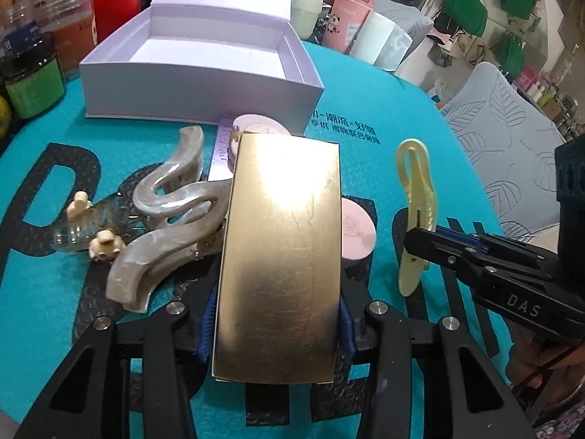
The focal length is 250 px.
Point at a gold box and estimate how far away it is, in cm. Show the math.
Position in the image: (280, 269)
Edges: (223, 255), (340, 265)
Apparent size = √((340 − 223)² + (265 − 255)²) = 117 px
Real size ≈ 4.3 cm
Depth = focal length × real size / apparent size = 250 × 4.3 / 117 = 9.2 cm
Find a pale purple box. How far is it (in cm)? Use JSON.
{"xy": [214, 48], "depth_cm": 32.0}
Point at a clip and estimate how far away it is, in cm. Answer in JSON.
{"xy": [417, 185], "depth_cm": 13.7}
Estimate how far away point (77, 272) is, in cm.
11.4
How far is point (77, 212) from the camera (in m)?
0.108
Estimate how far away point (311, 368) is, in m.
0.073
